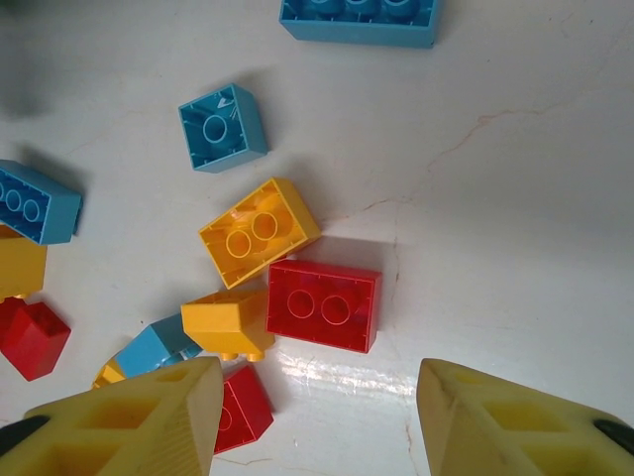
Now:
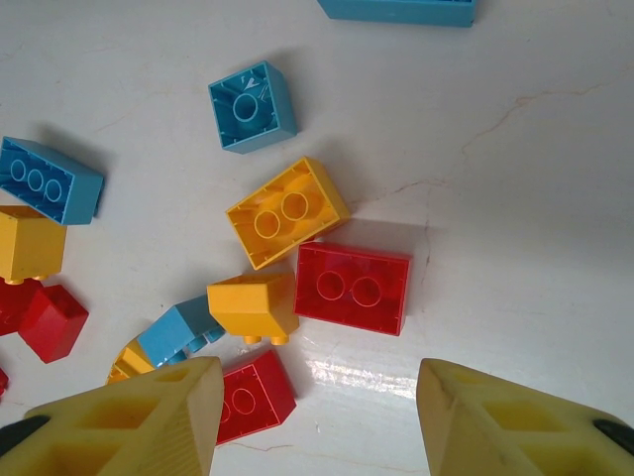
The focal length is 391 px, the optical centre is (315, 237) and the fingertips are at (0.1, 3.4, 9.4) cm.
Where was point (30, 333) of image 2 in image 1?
[12, 351]
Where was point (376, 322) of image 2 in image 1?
[345, 340]
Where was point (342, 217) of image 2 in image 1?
[311, 236]
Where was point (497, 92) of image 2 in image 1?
[460, 112]
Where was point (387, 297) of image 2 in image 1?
[355, 316]
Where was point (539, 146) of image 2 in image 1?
[502, 163]
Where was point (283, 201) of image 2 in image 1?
[253, 221]
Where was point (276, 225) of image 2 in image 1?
[247, 245]
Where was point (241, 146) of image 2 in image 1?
[211, 167]
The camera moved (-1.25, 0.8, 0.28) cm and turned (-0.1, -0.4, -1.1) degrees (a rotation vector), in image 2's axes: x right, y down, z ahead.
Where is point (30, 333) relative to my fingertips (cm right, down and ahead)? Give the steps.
Match in image 1: (12, 351)
Lens distortion: small
Without the rotation = (12, 351) rotated by (0.1, 0.4, 1.1) degrees = (14, 344)
Parallax in x = 14 - 30 = -16 px
Pixels from centre = 14 - 315 = -301 px
Depth = (focal length × move right - pixels from centre × move ahead) / parallax = (391 × (-1.25) - (-301) × 0.28) / (-16) = (-488.75 - (-84.28)) / (-16) = -404.47 / (-16) = 25.3 cm
Right of the camera ≈ -18.7 cm
Down from the camera ≈ 6.3 cm
Offset = (right, down, depth) - fingertips = (-18.7, 6.3, 25.3) - (0.1, 3.4, 9.4) = (-18.8, 2.9, 15.9) cm
Between the fingers? no
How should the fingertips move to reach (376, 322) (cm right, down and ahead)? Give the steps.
Match in image 1: (345, 340)
Lens distortion: small
Without the rotation = (345, 340) rotated by (0.1, 0.4, 1.1) degrees = (346, 340)
Parallax in x = 346 - 376 = -30 px
Pixels from centre = 346 - 315 = 31 px
Depth = (focal length × move right - pixels from centre × move ahead) / parallax = (391 × (-1.25) - 31 × 0.28) / (-30) = (-488.75 - 8.68) / (-30) = -497.43 / (-30) = 16.6 cm
Right of the camera = (x - centre x) × depth / focal length = (376 - 315) × 16.6 / 391 = 2.6 cm
Down from the camera = (y - centre y) × depth / focal length = (322 - 237) × 16.6 / 391 = 3.6 cm
Offset = (right, down, depth) - fingertips = (2.6, 3.6, 16.6) - (0.1, 3.4, 9.4) = (2.5, 0.2, 7.2) cm
Between the fingers? no
